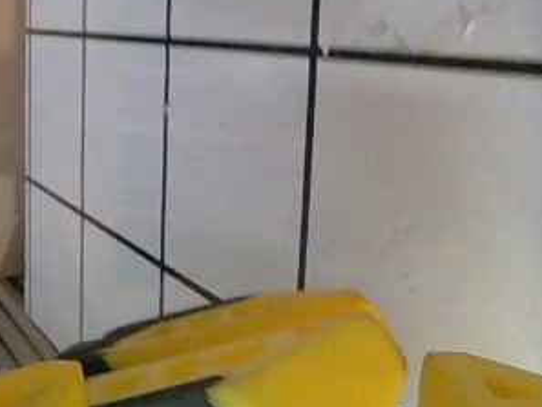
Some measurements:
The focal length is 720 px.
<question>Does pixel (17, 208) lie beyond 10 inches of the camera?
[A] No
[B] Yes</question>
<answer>B</answer>
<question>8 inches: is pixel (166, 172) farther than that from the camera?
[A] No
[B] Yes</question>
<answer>B</answer>
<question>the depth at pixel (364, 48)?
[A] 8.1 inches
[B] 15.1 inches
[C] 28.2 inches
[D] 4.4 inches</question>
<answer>A</answer>
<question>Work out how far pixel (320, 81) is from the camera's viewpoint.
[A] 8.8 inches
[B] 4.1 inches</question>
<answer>A</answer>
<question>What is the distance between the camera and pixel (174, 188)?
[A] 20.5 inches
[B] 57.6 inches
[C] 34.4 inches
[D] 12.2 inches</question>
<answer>D</answer>
